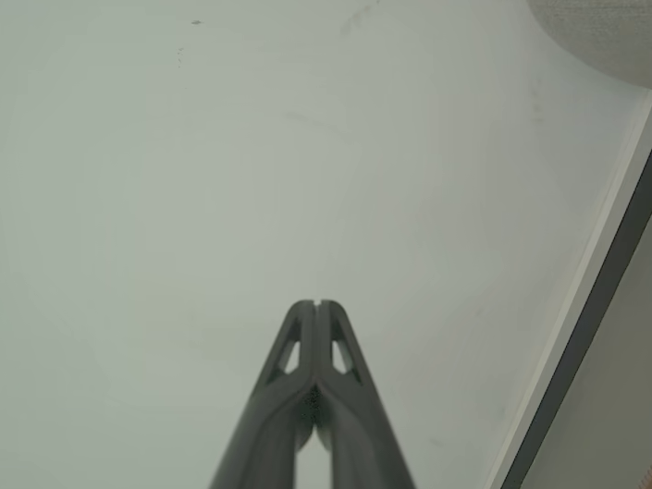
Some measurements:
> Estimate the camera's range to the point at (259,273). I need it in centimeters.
61 cm
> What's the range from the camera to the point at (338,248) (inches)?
24 in
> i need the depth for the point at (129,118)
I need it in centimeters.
52 cm
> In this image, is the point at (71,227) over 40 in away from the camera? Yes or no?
no
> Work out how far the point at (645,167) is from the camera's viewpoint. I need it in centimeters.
59 cm
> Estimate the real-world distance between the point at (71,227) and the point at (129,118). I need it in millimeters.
162 mm
